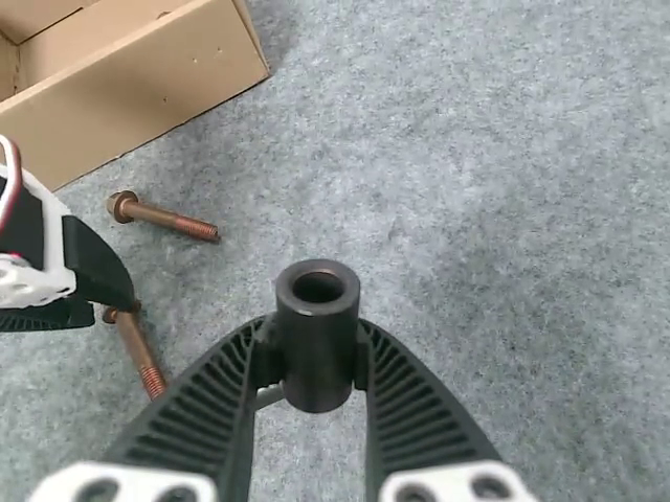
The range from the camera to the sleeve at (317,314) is 97 millimeters.
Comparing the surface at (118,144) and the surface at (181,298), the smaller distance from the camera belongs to the surface at (181,298).
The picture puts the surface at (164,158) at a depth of 315 millimeters.
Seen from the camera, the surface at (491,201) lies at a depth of 249 millimeters.
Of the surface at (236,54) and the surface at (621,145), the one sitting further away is the surface at (236,54).
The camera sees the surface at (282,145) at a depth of 297 millimeters.
